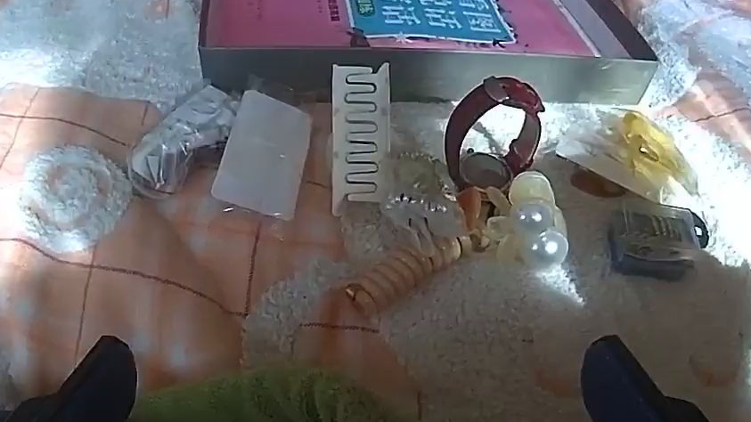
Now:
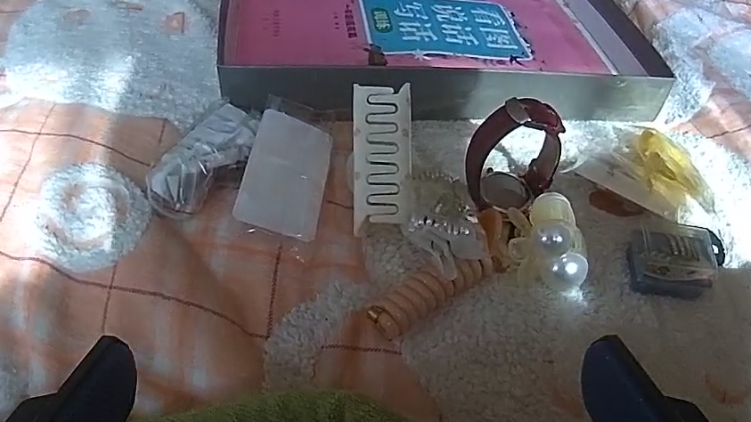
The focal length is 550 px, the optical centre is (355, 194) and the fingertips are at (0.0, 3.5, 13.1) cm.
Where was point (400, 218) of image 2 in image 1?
[378, 196]
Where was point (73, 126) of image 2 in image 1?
[57, 109]
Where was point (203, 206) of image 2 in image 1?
[183, 186]
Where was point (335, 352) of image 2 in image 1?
[313, 330]
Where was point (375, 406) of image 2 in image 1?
[348, 384]
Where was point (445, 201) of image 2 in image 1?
[424, 180]
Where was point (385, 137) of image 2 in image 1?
[364, 116]
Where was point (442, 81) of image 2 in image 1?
[423, 62]
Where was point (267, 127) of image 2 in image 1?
[248, 108]
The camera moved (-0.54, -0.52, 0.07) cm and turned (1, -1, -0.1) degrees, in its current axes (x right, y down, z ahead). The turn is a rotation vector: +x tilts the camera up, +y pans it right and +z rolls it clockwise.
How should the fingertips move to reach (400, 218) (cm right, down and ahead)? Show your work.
Same point in image 1: (378, 196)
Lens distortion: too large to triangulate
Depth by eye ~ 24.8 cm
Right of the camera = (x - centre x) * depth / focal length = (400 - 355) * 24.8 / 550 = 2.0 cm
Down from the camera = (y - centre y) * depth / focal length = (218 - 194) * 24.8 / 550 = 1.1 cm
Offset = (right, down, depth) - fingertips = (2.0, 1.1, 24.8) - (0.0, 3.5, 13.1) = (2.0, -2.4, 11.7) cm
Between the fingers? no
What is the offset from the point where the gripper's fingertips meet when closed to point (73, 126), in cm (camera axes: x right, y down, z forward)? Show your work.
Same point in image 1: (57, 109)
Lens distortion: too large to triangulate
Depth by eye ~ 28.5 cm
Right of the camera ~ -16.2 cm
Down from the camera ~ -3.9 cm
Offset = (right, down, depth) - fingertips = (-16.2, -3.9, 28.5) - (0.0, 3.5, 13.1) = (-16.2, -7.4, 15.4) cm
Between the fingers? no
